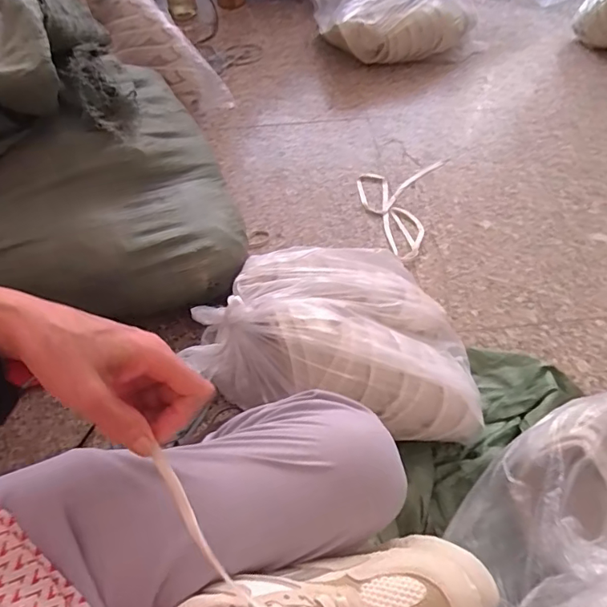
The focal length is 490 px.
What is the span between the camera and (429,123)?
4.020ft

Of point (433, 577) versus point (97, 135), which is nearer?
point (433, 577)

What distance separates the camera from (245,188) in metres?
1.069

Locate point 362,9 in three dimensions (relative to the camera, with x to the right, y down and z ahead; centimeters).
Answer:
(15.0, -75.2, 121.6)

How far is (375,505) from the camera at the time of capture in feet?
1.263

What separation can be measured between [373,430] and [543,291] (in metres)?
0.713

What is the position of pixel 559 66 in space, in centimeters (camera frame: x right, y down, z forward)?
(70.6, -65.8, 136.1)

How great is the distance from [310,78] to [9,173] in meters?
0.893

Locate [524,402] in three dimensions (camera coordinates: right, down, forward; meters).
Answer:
(0.361, 0.162, 0.834)

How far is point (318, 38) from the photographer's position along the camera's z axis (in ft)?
4.513

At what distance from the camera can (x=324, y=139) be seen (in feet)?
3.840

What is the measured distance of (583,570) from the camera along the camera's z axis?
1.769 ft

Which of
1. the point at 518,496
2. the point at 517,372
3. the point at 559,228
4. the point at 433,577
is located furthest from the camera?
the point at 559,228

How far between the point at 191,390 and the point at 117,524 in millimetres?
104

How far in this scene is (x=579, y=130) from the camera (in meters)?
1.214

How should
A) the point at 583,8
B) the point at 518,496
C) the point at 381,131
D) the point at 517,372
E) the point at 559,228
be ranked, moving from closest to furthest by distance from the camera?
the point at 518,496 < the point at 517,372 < the point at 559,228 < the point at 381,131 < the point at 583,8

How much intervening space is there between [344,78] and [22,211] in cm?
95.9

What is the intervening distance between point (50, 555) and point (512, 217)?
1032mm

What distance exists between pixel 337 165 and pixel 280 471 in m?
0.888

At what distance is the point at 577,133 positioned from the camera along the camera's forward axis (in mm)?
1209

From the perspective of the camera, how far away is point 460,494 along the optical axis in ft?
2.389

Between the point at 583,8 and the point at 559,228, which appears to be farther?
the point at 583,8

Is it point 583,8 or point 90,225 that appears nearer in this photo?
point 90,225
